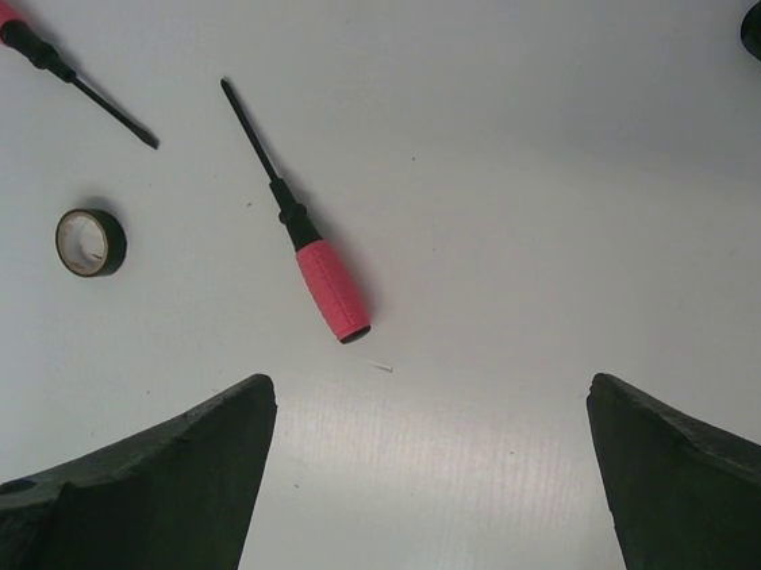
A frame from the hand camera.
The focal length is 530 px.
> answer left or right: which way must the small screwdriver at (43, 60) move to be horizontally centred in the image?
Right
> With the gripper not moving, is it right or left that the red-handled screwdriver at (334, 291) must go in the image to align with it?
Right
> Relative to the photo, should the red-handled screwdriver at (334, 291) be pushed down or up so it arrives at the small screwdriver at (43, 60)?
Up
